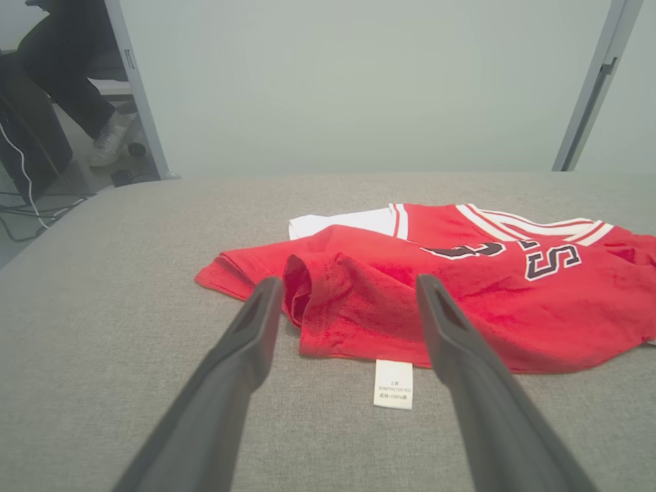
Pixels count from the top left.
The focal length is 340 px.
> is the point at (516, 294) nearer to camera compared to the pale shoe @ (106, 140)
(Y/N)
Y.
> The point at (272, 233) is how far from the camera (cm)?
37.5 centimetres.
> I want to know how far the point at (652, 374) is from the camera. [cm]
21.9 centimetres.
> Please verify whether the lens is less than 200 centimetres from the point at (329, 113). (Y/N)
Y.
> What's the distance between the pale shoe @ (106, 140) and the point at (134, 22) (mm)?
1175 millimetres.
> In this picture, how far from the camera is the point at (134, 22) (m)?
0.686 metres.
